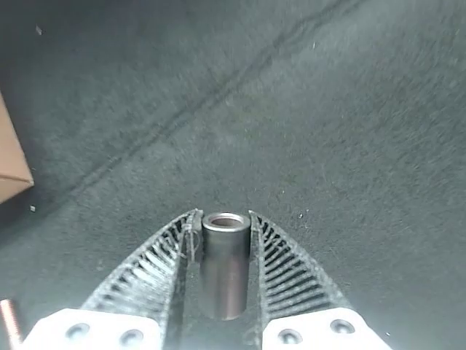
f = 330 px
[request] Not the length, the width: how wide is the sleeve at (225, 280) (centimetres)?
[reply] Maybe 2 cm.
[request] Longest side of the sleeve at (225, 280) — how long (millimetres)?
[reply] around 40 mm
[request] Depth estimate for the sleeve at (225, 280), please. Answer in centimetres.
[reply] It's about 12 cm away.
